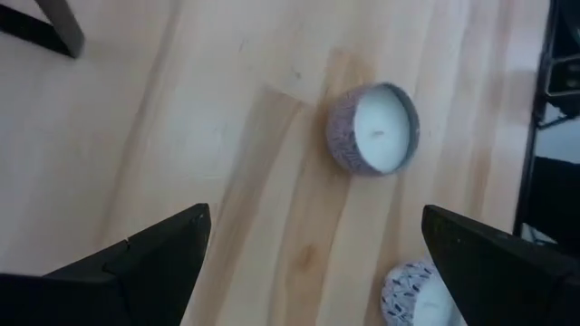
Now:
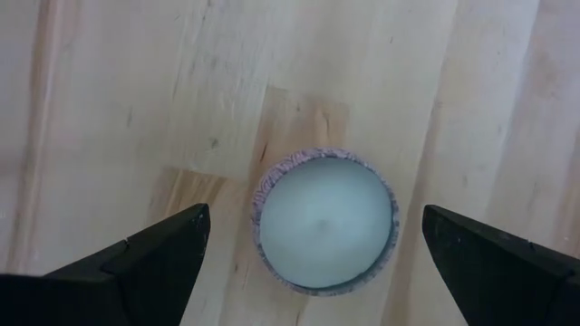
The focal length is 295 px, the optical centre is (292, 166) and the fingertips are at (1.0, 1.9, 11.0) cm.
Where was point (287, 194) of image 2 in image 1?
[364, 110]
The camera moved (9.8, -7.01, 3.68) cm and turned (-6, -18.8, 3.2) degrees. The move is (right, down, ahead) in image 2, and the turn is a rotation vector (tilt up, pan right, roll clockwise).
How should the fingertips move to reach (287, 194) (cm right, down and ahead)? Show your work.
Same point in image 1: (364, 110)
Lens distortion: small
Corrected for the turn = (364, 110) rotated by (6, 18.8, -3.2) degrees = (479, 58)
Disparity in x = 479 - 287 = 192 px
Pixels from centre = 479 - 292 = 187 px
Depth = (focal length · move right - pixels from centre · move ahead) / disparity = (295 · 9.8 - 187 · 3.68) / 192 = (2891 - 688.16) / 192 = 2202.84 / 192 = 11.5 cm
Right of the camera = (x - centre x) · depth / focal length = (287 - 292) · 11.5 / 295 = -0.2 cm
Down from the camera = (y - centre y) · depth / focal length = (194 - 166) · 11.5 / 295 = 1.1 cm
Offset = (right, down, depth) - fingertips = (-0.2, 1.1, 11.5) - (1.0, 1.9, 11.0) = (-1.2, -0.8, 0.5) cm
Between the fingers? maybe
